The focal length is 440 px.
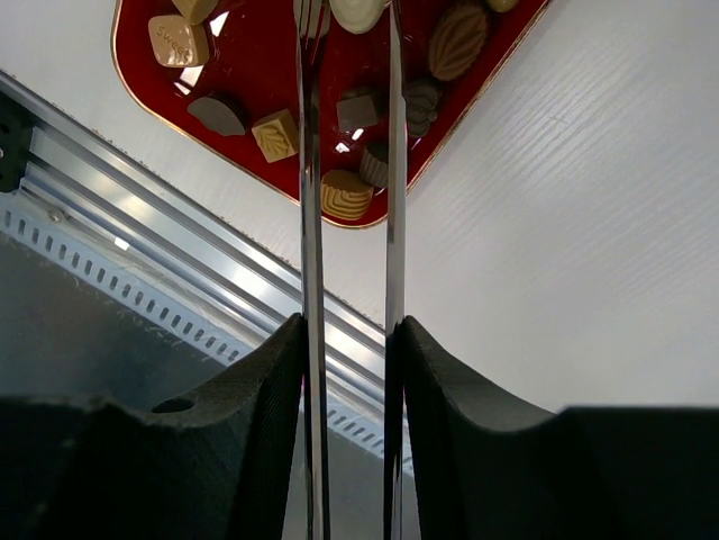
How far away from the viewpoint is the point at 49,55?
0.249 m

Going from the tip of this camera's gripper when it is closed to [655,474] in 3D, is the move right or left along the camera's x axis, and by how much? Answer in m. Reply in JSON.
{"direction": "right", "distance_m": 0.024}

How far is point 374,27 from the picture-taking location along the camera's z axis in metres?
0.206

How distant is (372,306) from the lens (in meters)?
0.310

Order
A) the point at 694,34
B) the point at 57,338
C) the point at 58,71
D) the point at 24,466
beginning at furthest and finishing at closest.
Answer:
the point at 57,338
the point at 58,71
the point at 694,34
the point at 24,466

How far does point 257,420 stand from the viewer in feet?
0.216

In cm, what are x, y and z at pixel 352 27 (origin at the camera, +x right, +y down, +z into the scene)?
(-0.4, -10.9, 19.8)

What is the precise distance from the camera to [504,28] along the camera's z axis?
0.187 meters

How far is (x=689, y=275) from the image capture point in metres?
0.250

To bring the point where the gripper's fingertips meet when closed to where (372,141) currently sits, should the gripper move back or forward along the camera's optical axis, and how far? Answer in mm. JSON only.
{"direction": "forward", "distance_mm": 81}

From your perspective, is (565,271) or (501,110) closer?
(501,110)

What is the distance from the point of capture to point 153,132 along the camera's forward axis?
264 mm

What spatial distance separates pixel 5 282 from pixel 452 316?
0.372 meters

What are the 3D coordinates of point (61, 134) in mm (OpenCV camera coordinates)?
(-191, -86, 277)

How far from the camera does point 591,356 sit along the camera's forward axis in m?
0.297

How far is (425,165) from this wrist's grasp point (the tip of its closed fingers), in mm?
108

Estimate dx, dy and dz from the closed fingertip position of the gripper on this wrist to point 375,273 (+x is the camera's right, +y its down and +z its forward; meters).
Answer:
(0.013, -0.015, 0.143)

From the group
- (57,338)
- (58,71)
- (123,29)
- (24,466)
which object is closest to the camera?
(24,466)

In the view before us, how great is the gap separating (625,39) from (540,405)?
25.0 cm

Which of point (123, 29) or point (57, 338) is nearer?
point (123, 29)

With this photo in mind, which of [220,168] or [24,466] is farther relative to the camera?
[220,168]

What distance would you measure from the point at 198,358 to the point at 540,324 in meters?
0.277

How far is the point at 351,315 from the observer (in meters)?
0.318

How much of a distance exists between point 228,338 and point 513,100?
26.8 centimetres

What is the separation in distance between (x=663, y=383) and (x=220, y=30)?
1.151 ft

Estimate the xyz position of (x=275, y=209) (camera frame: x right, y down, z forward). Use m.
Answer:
(-0.054, -0.038, 0.279)

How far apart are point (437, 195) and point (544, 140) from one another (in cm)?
6.2
